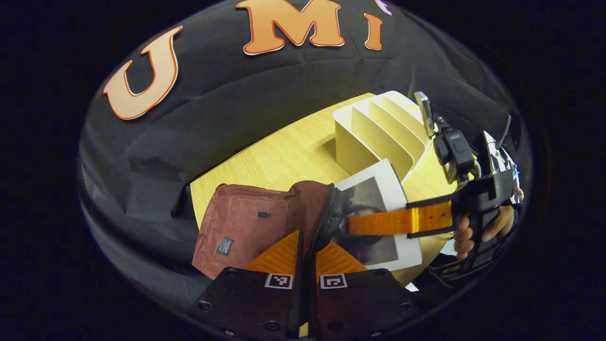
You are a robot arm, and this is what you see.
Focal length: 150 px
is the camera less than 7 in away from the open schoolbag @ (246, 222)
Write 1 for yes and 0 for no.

0

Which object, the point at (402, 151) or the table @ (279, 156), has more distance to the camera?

the table @ (279, 156)

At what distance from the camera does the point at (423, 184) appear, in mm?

about 393 mm

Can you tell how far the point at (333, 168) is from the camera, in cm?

about 48.7 cm

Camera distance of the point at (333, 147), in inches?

about 21.4 in

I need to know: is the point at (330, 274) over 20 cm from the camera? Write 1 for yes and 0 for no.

0

